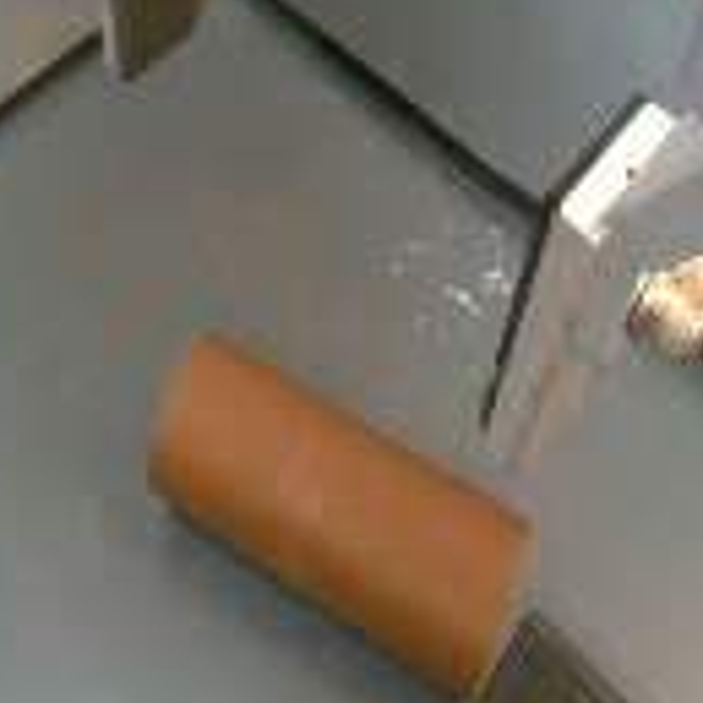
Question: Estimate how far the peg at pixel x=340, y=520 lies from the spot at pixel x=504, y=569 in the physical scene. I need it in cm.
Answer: 4 cm.

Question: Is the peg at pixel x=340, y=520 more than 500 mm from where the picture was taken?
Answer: No.

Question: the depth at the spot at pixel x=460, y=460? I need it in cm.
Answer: 28 cm.

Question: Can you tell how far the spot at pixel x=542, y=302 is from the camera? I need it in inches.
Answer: 5 in.

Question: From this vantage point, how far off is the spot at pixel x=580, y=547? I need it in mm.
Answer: 268 mm.

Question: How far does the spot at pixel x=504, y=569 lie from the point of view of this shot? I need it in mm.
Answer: 217 mm.

